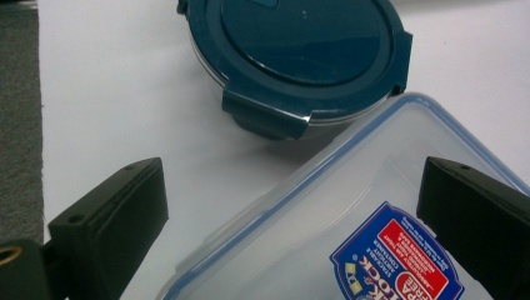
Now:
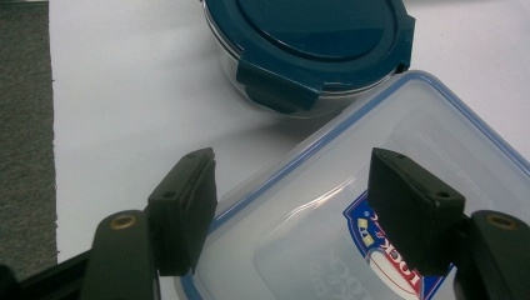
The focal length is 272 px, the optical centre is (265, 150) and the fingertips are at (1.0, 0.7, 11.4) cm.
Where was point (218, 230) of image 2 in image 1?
[197, 280]
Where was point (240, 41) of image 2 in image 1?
[225, 70]
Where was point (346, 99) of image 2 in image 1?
[340, 125]
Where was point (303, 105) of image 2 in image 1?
[292, 134]
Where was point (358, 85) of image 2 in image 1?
[351, 111]
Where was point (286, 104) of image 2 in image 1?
[276, 132]
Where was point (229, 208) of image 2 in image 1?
[211, 252]
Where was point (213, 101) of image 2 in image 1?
[204, 124]
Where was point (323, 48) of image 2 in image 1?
[313, 72]
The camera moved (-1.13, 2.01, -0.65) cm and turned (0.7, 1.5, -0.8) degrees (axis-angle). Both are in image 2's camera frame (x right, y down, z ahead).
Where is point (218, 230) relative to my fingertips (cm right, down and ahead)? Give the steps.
Same point in image 1: (197, 280)
Lens distortion: small
Corrected for the turn = (197, 280) rotated by (-0.7, -1.5, 0.8) degrees = (187, 284)
Disparity in y = 284 − 230 = 54 px
Pixels from centre = 284 − 150 = 134 px
Depth = (focal length × move down − pixels from centre × move ahead) ÷ disparity = (272 × 2.01 − 134 × (-0.65)) ÷ 54 = (546.72 − (-87.1)) ÷ 54 = 633.82 ÷ 54 = 11.7 cm
Right of the camera = (x − centre x) × depth ÷ focal length = (218 − 265) × 11.7 ÷ 272 = -2.0 cm
Down from the camera = (y − centre y) × depth ÷ focal length = (230 − 150) × 11.7 ÷ 272 = 3.4 cm
Offset = (right, down, depth) − fingertips = (-2.0, 3.4, 11.7) − (1.0, 0.7, 11.4) = (-3.0, 2.7, 0.3) cm
Between the fingers? no
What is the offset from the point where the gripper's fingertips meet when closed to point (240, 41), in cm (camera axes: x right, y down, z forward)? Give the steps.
Same point in image 1: (225, 70)
Lens distortion: small
Corrected for the turn = (225, 70) rotated by (-0.7, -1.5, 0.8) degrees = (219, 73)
Disparity in y = 73 − 41 = 32 px
Pixels from centre = 73 − 150 = -77 px
Depth = (focal length × move down − pixels from centre × move ahead) ÷ disparity = (272 × 2.01 − (-77) × (-0.65)) ÷ 32 = (546.72 − 50.05) ÷ 32 = 496.67 ÷ 32 = 15.5 cm
Right of the camera = (x − centre x) × depth ÷ focal length = (240 − 265) × 15.5 ÷ 272 = -1.4 cm
Down from the camera = (y − centre y) × depth ÷ focal length = (41 − 150) × 15.5 ÷ 272 = -6.2 cm
Offset = (right, down, depth) − fingertips = (-1.4, -6.2, 15.5) − (1.0, 0.7, 11.4) = (-2.4, -6.9, 4.1) cm
Between the fingers? no
